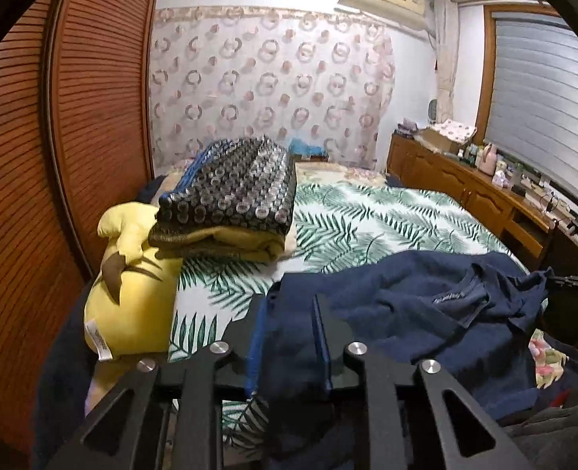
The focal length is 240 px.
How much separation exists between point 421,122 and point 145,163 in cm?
245.5

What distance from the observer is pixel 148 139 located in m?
1.069

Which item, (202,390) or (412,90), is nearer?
(202,390)

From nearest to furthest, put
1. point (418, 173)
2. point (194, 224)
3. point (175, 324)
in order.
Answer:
point (175, 324) → point (194, 224) → point (418, 173)

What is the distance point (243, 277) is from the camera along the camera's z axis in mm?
290

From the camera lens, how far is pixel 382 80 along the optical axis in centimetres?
181.4

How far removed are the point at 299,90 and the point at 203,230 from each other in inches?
78.88

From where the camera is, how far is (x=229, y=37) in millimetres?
1480

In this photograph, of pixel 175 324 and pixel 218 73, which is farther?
pixel 218 73

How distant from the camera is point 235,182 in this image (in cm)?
34.1

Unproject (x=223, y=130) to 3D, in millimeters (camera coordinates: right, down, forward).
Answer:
(-565, -903, 1934)

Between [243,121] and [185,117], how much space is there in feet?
1.688

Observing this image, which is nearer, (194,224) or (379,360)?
(379,360)

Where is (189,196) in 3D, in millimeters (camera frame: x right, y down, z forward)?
(-125, -49, 289)

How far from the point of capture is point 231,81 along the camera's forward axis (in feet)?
5.609

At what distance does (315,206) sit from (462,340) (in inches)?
13.66

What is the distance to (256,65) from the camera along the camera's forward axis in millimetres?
1667

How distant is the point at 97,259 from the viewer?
65.0 cm

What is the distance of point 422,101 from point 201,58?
2117mm

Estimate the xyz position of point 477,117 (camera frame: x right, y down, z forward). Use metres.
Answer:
(1.584, -1.007, 1.424)

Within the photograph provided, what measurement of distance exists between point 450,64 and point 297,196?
229.7cm

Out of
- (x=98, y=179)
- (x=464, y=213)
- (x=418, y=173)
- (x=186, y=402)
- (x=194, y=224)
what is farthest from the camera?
(x=418, y=173)

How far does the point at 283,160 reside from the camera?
43.3 centimetres
